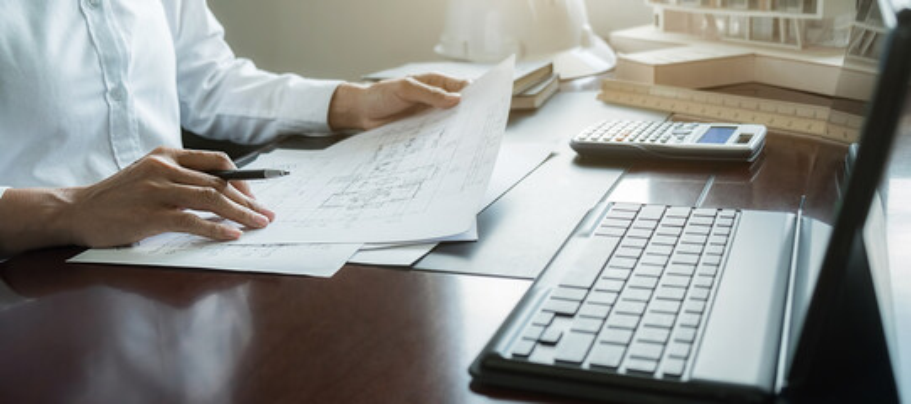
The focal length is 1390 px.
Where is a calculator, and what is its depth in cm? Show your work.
Pixel: (671, 140)
Edge pixels: (571, 140), (765, 142)
Size in pixels = sqrt((765 - 571)^2 + (142 - 140)^2) = 194 px
Actual size ≈ 17.2 cm
Depth = focal length * actual size / size in pixels = 1390 * 17.2 / 194 = 123.2 cm
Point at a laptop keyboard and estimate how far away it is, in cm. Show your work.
Pixel: (633, 293)
Edge pixels: (543, 364), (736, 211)
Size in pixels = sqrt((736 - 543)^2 + (364 - 211)^2) = 246 px
Actual size ≈ 16.1 cm
Depth = focal length * actual size / size in pixels = 1390 * 16.1 / 246 = 91.0 cm
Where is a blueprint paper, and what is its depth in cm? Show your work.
Pixel: (226, 256)
Edge pixels: (68, 260), (347, 256)
Size in pixels = sqrt((347 - 68)^2 + (260 - 256)^2) = 279 px
Actual size ≈ 21.2 cm
Depth = focal length * actual size / size in pixels = 1390 * 21.2 / 279 = 105.6 cm
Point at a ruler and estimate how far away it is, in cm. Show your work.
Pixel: (736, 110)
Edge pixels: (602, 90), (857, 127)
Size in pixels = sqrt((857 - 602)^2 + (127 - 90)^2) = 258 px
Actual size ≈ 25.2 cm
Depth = focal length * actual size / size in pixels = 1390 * 25.2 / 258 = 135.8 cm
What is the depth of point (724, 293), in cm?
89.6
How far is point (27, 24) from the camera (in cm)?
126.1
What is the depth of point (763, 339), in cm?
84.4
